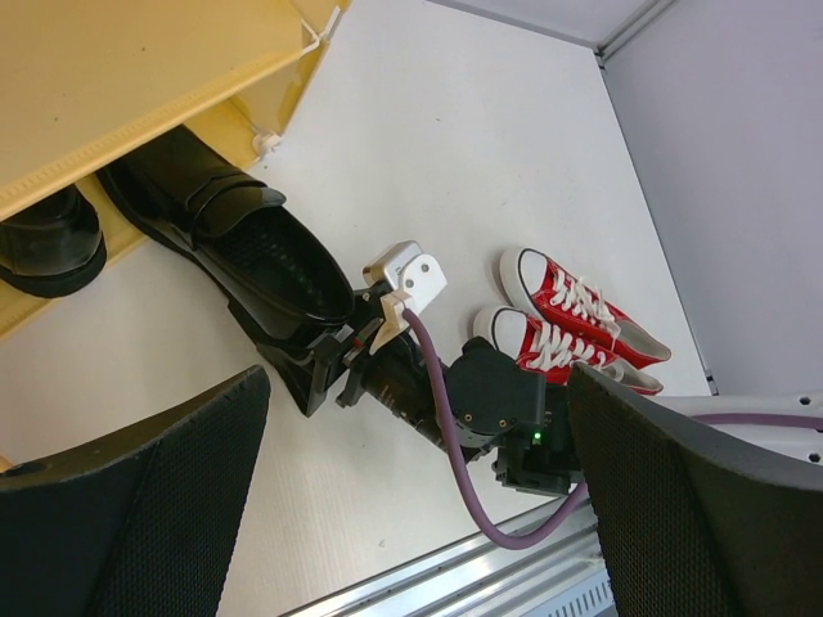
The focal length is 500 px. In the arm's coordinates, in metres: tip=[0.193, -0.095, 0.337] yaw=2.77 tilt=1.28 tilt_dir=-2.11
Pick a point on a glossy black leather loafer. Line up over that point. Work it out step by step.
Glossy black leather loafer: pixel (244, 251)
Spot straight below the gripper: (224, 454)
Offset right in the picture ≈ -0.014 m (as if seen from straight overhead; perspective puts the point's pixel right of the landing spot)
Offset up in the picture ≈ 0.158 m
Picture right, in the arm's axes = (cos(yaw), sin(yaw)) = (cos(2.77), sin(2.77)) = (-0.932, 0.363)
Picture up, in the arm's axes = (-sin(yaw), cos(yaw)) = (-0.363, -0.932)
Move = offset right × picture right + offset up × picture up = -0.014 × (-0.932, 0.363) + 0.158 × (-0.363, -0.932) = (-0.044, -0.152) m
Goal = tip + move = (0.193, -0.095) + (-0.044, -0.152) = (0.149, -0.247) m
Distance to move = √((-0.044)² + (-0.152)²) = 0.158 m
Lined up to begin with (within 0.02 m)? 0.158 ≥ 0.02, so no
